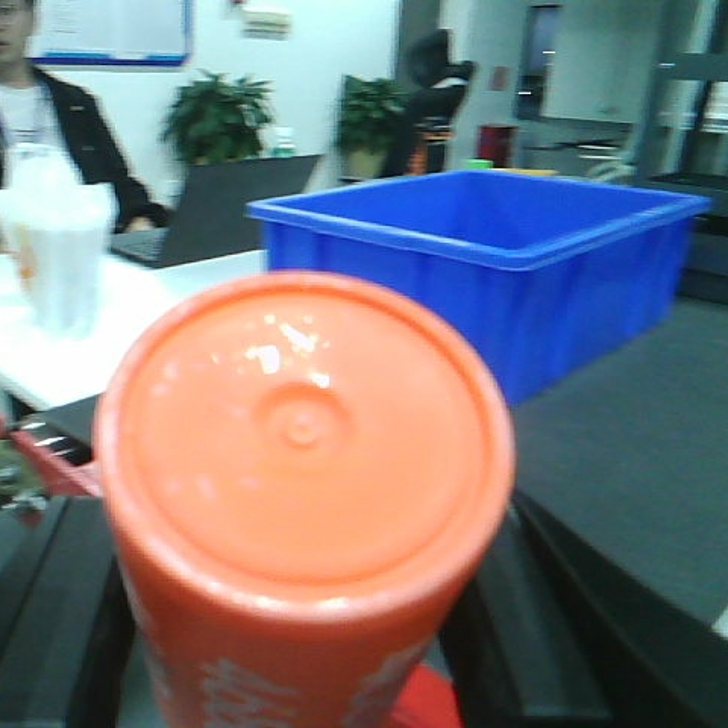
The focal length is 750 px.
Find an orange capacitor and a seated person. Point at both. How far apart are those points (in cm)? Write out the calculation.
Orange capacitor: pixel (305, 455), depth ~ 8.3 cm
Seated person: pixel (3, 137), depth ~ 211.0 cm
Difference across the image ~ 97.1 cm
Depth difference = 211.0 - 8.3 = 202.7 cm
Distance = sqrt(difference across the image**2 + depth difference**2) = sqrt(97.1**2 + 202.7**2) = 224.8 cm
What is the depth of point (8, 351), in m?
1.130
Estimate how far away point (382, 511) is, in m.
0.080
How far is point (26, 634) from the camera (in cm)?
7.7
